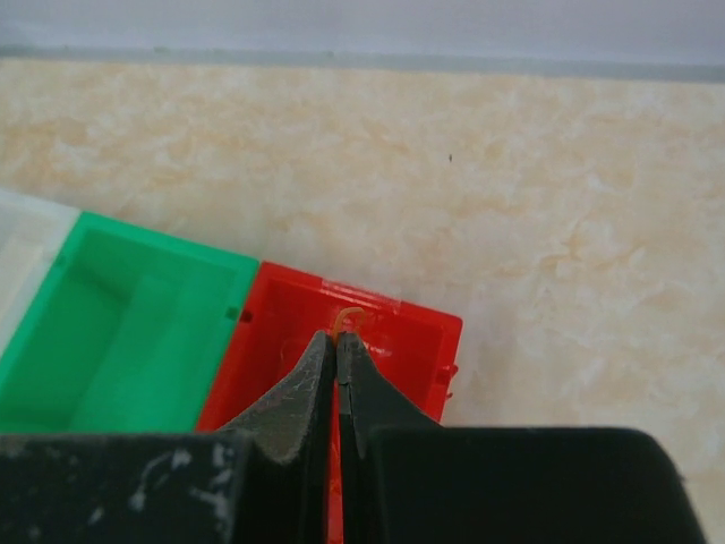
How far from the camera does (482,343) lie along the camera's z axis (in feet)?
1.12

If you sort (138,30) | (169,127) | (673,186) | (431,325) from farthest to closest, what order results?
1. (138,30)
2. (169,127)
3. (673,186)
4. (431,325)

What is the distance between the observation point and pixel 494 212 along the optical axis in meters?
0.38

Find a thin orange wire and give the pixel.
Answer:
(348, 312)

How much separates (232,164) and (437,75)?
0.636 feet

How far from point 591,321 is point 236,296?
244 mm

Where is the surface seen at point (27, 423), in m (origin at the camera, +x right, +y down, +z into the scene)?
(-0.198, 0.089, 0.282)

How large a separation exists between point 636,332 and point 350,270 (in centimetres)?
20.5

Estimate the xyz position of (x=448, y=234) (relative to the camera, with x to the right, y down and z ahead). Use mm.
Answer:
(65, -29, 374)

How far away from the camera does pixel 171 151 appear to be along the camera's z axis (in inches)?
16.06

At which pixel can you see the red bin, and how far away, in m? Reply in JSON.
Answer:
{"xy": [416, 311], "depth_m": 0.270}

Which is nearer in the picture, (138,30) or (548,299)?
(548,299)

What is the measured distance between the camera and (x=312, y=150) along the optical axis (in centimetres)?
40.5

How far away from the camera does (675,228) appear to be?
37.1cm

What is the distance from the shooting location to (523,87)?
1.387 ft

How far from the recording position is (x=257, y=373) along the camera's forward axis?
290 mm

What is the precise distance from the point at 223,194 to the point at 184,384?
0.499 ft

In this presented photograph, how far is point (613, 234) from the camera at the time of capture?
0.37 m

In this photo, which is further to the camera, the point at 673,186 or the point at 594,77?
the point at 594,77
